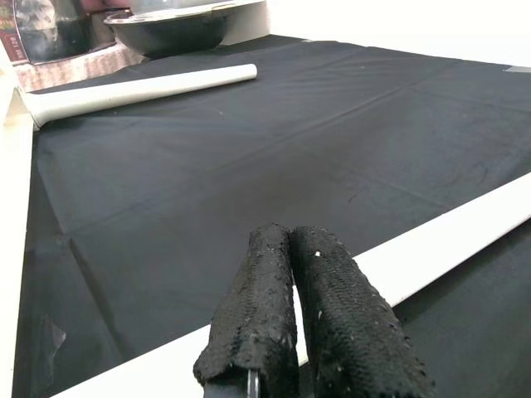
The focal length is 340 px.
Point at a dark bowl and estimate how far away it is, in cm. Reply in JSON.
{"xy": [158, 33], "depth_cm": 84.5}
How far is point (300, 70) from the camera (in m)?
0.66
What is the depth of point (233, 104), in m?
0.53
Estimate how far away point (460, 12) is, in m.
0.64
